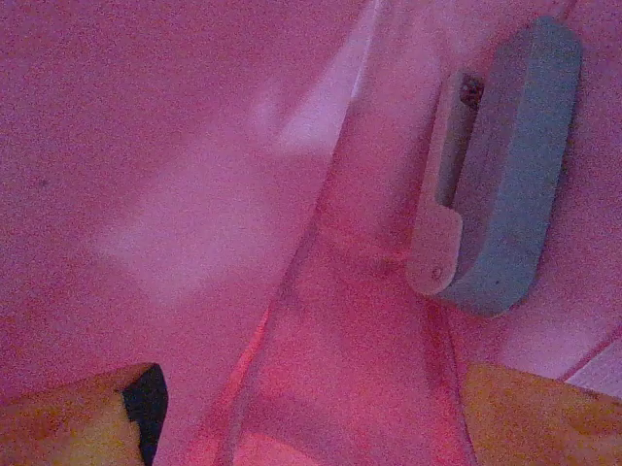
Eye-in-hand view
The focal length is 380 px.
What's the z-distance of the point at (511, 399) from the camera? A rough figure will do.
0.07 m.

If you measured straight from the point at (33, 416) to the point at (511, 399) with a ruler, what would you get? A rough figure will do.
0.09 m.

How much distance separates the camera from the point at (93, 424)? A rough figure will do.
0.07 m.

I'd like the distance from the camera to the point at (139, 416). A rough figure will do.
0.08 m.

How far is the point at (33, 416) from where the picture was taken? A rough figure will do.
0.07 m.

If you stretched a string from the point at (563, 421) straight to the point at (93, 424), how long would it be? A rough figure will do.
0.08 m.

distance camera the point at (123, 381)
A rough figure will do.
0.08 m.

